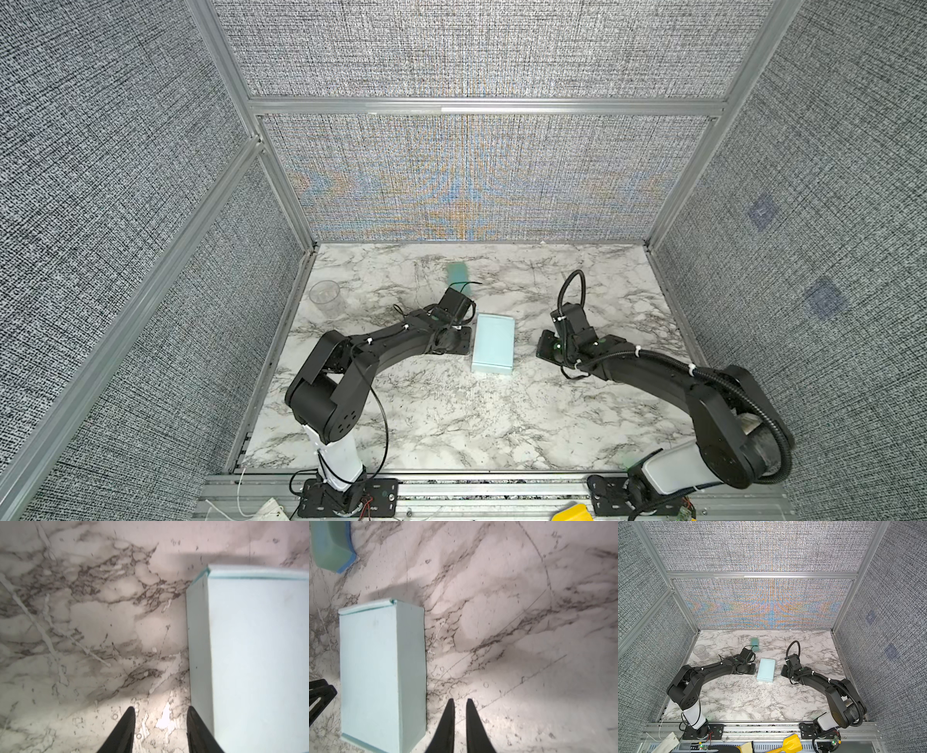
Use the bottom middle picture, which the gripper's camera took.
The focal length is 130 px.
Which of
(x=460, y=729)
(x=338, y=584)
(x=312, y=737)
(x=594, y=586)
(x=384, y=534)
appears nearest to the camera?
(x=594, y=586)

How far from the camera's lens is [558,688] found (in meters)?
0.11

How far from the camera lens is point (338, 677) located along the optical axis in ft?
0.79

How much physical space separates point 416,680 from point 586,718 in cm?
15.8

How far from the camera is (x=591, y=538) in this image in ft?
0.34

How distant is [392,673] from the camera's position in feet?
0.43

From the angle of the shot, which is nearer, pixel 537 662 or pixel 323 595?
pixel 537 662

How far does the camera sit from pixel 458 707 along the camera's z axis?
14.9 centimetres

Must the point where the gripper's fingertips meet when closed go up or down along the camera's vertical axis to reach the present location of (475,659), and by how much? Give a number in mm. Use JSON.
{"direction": "up", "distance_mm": 24}

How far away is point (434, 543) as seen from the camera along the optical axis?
157 millimetres

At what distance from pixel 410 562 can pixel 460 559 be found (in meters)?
0.07

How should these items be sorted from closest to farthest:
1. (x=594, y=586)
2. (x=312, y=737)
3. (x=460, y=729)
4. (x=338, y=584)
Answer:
(x=594, y=586)
(x=460, y=729)
(x=338, y=584)
(x=312, y=737)

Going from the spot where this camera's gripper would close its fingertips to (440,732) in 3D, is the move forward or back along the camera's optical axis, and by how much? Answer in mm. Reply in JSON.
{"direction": "back", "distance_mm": 31}

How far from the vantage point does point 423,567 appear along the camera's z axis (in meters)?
0.16

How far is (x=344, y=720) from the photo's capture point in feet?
0.53

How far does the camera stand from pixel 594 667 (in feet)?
0.34

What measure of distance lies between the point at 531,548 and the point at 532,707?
13.6 centimetres

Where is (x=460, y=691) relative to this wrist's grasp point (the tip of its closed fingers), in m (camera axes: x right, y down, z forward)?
(-0.001, 0.010, 0.052)

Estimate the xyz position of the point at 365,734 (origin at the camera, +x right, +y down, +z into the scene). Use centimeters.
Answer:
(-11.1, 10.3, 14.8)

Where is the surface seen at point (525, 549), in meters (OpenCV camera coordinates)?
(0.057, -0.076, 0.120)

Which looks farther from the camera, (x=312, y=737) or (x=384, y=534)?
(x=312, y=737)

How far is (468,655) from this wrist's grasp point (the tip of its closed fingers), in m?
0.06

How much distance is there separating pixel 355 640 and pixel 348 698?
6.7 cm

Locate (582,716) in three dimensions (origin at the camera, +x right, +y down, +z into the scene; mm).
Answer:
(95, 59, 108)

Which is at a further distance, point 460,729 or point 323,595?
point 323,595

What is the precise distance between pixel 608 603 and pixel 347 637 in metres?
0.26

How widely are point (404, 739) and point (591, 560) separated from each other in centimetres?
22.5
